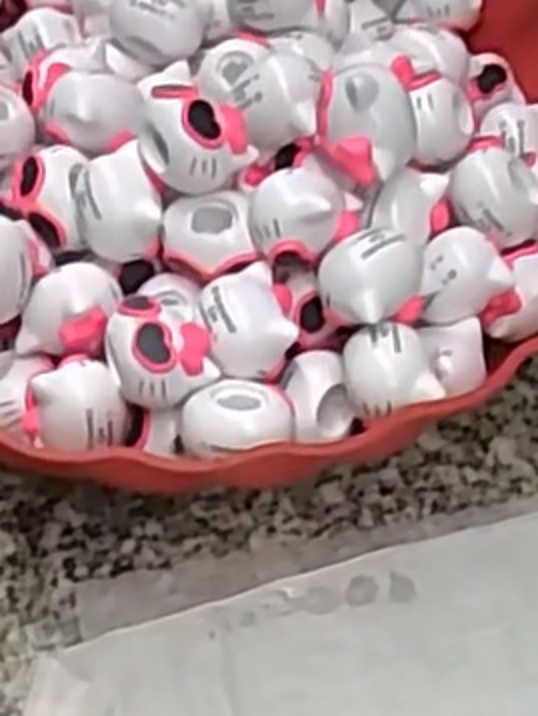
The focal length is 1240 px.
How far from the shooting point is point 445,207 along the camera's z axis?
305 mm

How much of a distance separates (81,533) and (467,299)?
0.361ft

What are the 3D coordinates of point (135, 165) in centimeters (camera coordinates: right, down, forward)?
(-3.1, -4.5, 29.7)

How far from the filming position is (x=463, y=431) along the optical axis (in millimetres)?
325

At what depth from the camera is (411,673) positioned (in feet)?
0.902

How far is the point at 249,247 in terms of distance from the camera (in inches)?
11.41

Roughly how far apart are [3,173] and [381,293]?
0.370ft

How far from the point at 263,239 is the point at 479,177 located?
2.37 inches

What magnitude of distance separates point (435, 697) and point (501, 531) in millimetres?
48

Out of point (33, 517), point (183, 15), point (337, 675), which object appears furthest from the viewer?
point (183, 15)

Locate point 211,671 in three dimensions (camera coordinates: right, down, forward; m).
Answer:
(-0.013, 0.071, 0.275)

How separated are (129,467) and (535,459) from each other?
0.371ft

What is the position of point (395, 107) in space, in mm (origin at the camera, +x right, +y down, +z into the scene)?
(29, -57, 292)

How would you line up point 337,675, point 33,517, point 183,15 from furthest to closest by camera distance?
point 183,15, point 33,517, point 337,675

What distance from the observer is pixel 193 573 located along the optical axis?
0.976 ft

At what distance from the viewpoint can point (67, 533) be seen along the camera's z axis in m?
0.305

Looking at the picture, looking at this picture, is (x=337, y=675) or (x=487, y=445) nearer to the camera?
(x=337, y=675)

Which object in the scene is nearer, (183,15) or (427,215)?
(427,215)

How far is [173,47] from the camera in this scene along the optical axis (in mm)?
347

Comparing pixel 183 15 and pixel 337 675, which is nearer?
pixel 337 675

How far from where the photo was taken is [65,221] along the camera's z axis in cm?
31.1

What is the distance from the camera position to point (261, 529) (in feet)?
1.002

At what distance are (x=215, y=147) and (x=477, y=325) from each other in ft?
0.249
